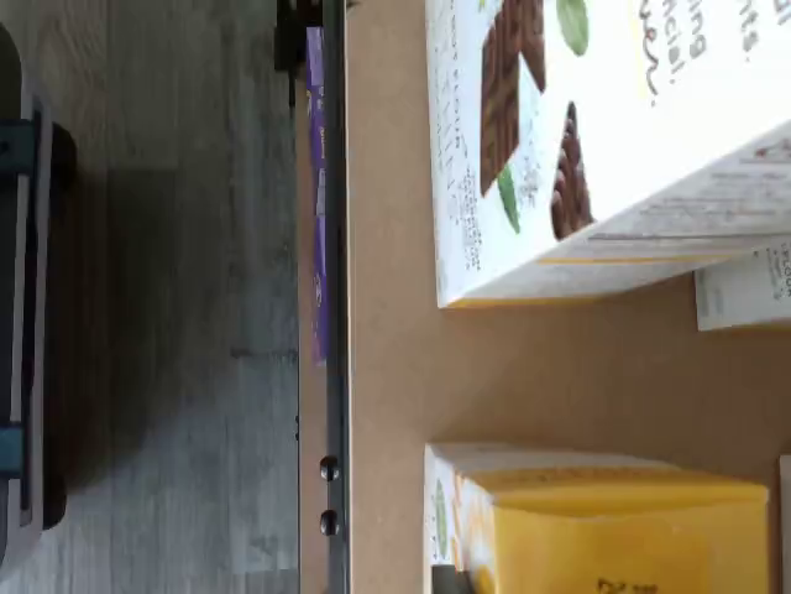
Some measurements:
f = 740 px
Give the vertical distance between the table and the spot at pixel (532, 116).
Its height is 0.108 m.
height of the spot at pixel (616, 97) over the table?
Its height is 0.143 m.
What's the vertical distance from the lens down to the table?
It's 0.244 m up.
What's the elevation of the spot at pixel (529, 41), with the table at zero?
Its height is 0.110 m.
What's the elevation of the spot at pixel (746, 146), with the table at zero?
Its height is 0.168 m.
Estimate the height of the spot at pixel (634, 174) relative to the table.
It's 0.145 m up.
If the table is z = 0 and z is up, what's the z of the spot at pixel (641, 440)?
Its height is 0.000 m.
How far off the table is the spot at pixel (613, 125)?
It's 0.141 m up.
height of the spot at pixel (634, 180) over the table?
It's 0.144 m up.
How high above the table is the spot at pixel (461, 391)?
It's 0.000 m up.
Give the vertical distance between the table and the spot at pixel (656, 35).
Its height is 0.155 m.
